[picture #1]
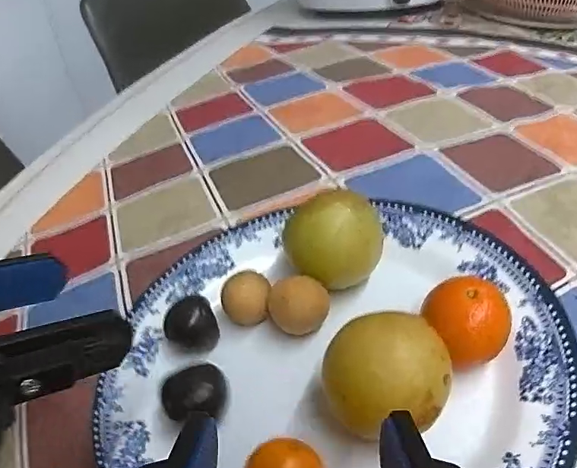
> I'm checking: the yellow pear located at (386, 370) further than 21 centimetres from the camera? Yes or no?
no
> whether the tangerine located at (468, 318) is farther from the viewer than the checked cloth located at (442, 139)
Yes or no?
no
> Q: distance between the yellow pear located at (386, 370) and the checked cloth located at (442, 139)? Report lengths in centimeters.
Straight-line distance, the yellow pear located at (386, 370) to the checked cloth located at (442, 139): 24.3 centimetres.
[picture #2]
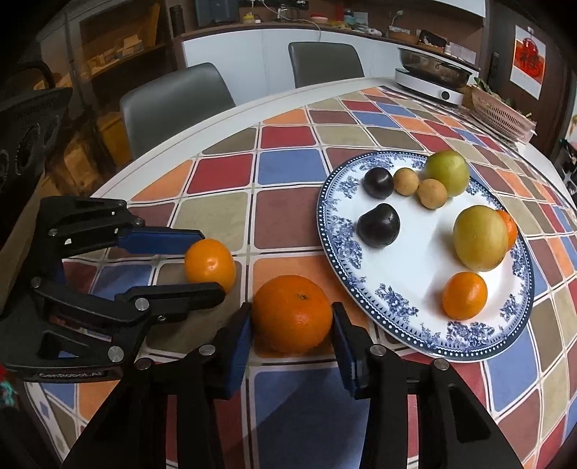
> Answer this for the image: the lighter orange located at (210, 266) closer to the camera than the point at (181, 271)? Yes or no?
yes
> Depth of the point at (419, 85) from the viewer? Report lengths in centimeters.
The point at (419, 85) is at a depth of 44.5 centimetres.
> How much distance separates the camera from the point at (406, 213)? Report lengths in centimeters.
The point at (406, 213) appears at a camera distance of 17.1 centimetres.
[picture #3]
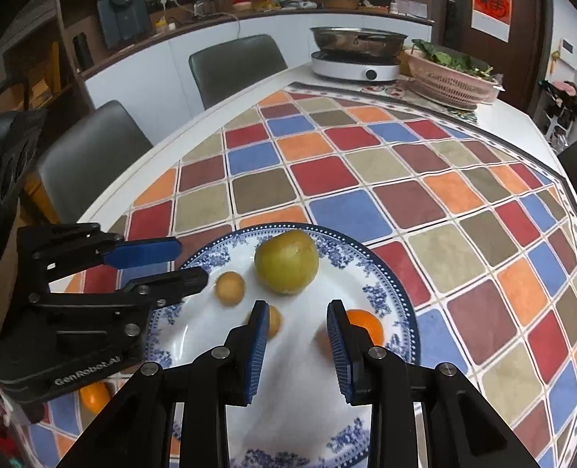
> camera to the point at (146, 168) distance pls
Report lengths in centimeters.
The distance from the camera to the point at (146, 168) is 36.7 centimetres.
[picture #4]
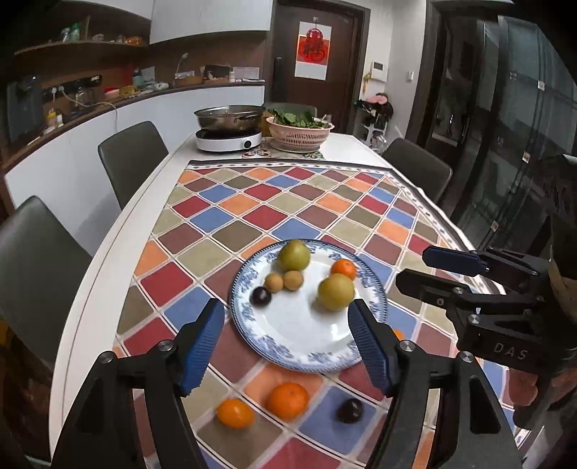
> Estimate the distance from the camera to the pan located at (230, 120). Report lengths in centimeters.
The depth at the pan located at (230, 120) is 63.6 centimetres.
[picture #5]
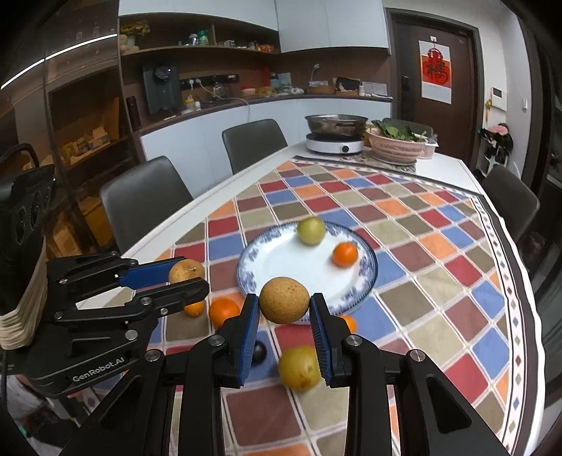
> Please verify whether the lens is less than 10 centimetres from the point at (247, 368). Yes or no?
yes
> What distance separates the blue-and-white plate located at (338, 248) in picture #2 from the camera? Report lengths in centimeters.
The range from the camera to the blue-and-white plate located at (338, 248) in picture #2 is 14.1 centimetres.
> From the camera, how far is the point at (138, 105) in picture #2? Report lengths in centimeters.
The camera sees the point at (138, 105) in picture #2 at a depth of 47.8 centimetres.
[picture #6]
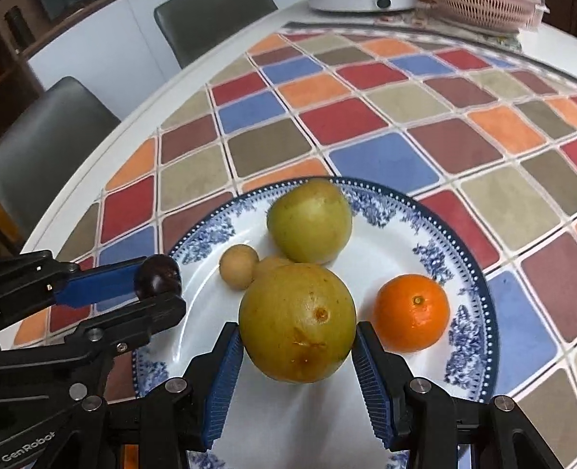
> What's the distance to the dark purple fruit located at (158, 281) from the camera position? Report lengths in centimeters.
As far as I can tell, the dark purple fruit located at (158, 281) is 14.0 centimetres from the camera.
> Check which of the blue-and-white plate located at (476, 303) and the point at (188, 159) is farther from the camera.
Measured from the camera, the farther of the blue-and-white plate located at (476, 303) and the point at (188, 159) is the point at (188, 159).
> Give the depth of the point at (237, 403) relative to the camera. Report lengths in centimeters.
The point at (237, 403) has a depth from the camera of 14.6 centimetres.
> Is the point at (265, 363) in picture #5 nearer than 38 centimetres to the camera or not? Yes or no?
yes
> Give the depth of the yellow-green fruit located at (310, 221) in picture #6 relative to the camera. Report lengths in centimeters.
The range from the camera to the yellow-green fruit located at (310, 221) in picture #6 is 15.6 centimetres.
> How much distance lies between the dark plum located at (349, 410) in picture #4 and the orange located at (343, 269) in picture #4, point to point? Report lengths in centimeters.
The direct distance between the dark plum located at (349, 410) in picture #4 and the orange located at (343, 269) in picture #4 works out to 19.3 centimetres.
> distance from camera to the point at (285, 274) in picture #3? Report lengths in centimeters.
The point at (285, 274) in picture #3 sits 17.0 centimetres from the camera.
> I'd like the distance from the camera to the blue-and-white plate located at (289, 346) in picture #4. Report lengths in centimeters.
The camera is separated from the blue-and-white plate located at (289, 346) in picture #4 by 24.4 centimetres.
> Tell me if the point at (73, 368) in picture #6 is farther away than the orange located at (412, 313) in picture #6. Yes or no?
no
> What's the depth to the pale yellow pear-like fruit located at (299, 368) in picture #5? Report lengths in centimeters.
The range from the camera to the pale yellow pear-like fruit located at (299, 368) in picture #5 is 17.8 centimetres.
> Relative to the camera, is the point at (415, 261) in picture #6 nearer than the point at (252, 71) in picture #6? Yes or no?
yes
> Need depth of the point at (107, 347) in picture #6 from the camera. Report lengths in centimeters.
Along the camera's viewing axis, the point at (107, 347) in picture #6 is 9.7 centimetres out.
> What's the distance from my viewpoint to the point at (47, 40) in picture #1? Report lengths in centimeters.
The image puts the point at (47, 40) in picture #1 at a depth of 94.6 centimetres.
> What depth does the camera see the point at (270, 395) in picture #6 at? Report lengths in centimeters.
The camera sees the point at (270, 395) in picture #6 at a depth of 14.6 centimetres.
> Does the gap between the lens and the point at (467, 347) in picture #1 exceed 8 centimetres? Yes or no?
yes
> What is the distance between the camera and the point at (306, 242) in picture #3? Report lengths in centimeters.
Relative to the camera, the point at (306, 242) in picture #3 sits at a depth of 17.6 centimetres.
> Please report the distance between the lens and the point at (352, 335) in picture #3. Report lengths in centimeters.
The range from the camera to the point at (352, 335) in picture #3 is 8.8 centimetres.
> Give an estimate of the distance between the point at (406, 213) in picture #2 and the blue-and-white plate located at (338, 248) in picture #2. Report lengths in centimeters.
Measured in 3D, the distance from the point at (406, 213) in picture #2 to the blue-and-white plate located at (338, 248) in picture #2 is 8.1 centimetres.
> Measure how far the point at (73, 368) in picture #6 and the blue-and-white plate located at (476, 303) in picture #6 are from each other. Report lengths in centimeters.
In the real scene, the point at (73, 368) in picture #6 and the blue-and-white plate located at (476, 303) in picture #6 are separated by 19.3 centimetres, point to point.
